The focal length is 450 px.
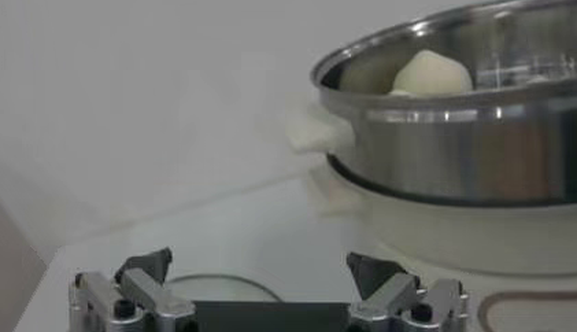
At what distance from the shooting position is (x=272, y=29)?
0.635 m

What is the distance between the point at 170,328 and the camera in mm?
144

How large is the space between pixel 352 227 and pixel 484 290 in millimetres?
251

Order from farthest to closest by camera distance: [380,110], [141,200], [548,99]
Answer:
[141,200] → [380,110] → [548,99]

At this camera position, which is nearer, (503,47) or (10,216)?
(503,47)

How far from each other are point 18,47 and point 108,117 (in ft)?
0.509

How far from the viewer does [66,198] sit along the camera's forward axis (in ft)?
2.225

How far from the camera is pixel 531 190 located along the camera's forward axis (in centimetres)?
27.2

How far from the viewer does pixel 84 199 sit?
2.244 ft

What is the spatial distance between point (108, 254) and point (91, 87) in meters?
0.244

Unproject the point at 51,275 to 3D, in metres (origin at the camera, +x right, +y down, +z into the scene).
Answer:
(-0.343, 0.158, 0.623)

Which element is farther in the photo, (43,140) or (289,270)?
(43,140)

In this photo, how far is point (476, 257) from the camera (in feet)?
1.030

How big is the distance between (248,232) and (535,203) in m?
0.393

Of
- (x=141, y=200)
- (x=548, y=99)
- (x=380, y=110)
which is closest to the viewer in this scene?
(x=548, y=99)

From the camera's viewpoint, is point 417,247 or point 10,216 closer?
point 417,247

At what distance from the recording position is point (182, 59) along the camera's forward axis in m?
0.631

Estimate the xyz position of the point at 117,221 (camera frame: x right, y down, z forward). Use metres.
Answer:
(-0.276, 0.089, 0.704)

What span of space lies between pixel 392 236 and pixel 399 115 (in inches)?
4.28

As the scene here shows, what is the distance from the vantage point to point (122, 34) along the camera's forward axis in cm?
60.4

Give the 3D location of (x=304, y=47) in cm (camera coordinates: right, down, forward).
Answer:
(2.2, -17.2, 65.2)

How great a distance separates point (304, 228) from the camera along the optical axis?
586mm
